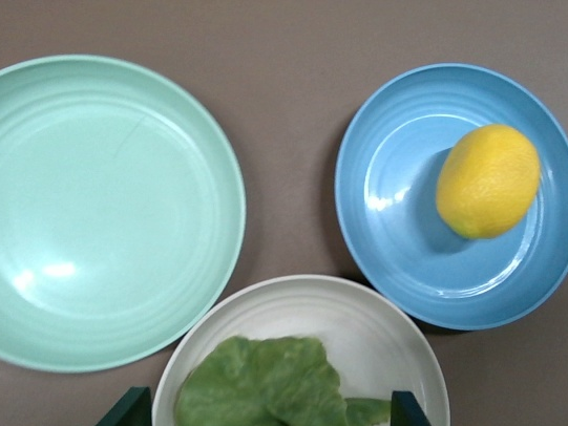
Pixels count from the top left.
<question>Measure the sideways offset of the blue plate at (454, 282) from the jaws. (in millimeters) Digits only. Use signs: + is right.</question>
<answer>128</answer>
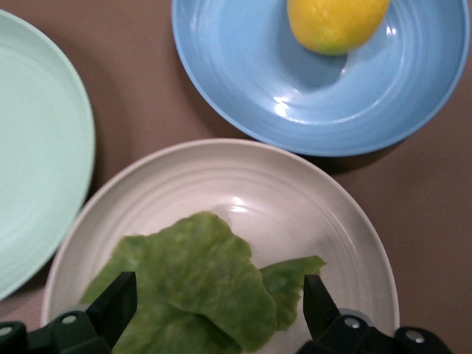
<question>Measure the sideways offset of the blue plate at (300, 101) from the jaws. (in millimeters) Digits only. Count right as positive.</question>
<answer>53</answer>
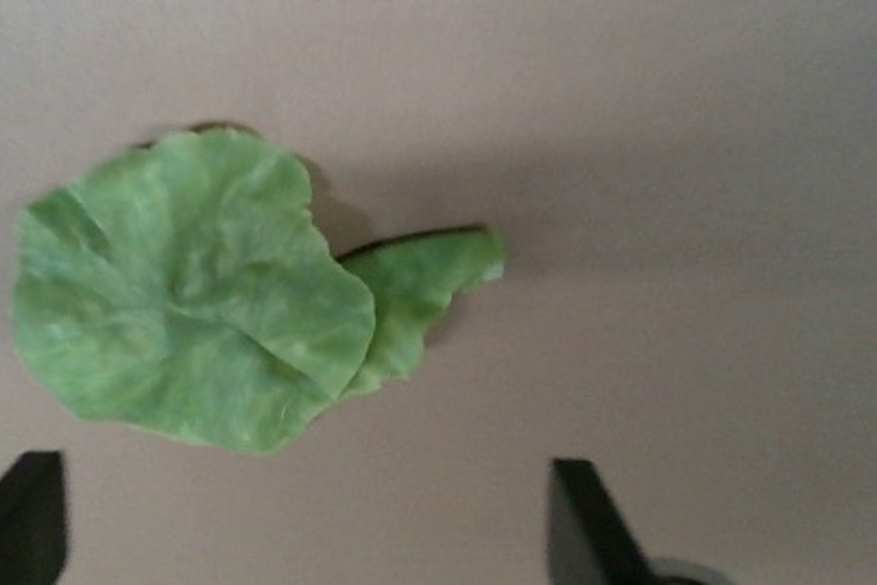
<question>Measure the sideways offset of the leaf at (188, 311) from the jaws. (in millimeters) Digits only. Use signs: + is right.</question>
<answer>-42</answer>
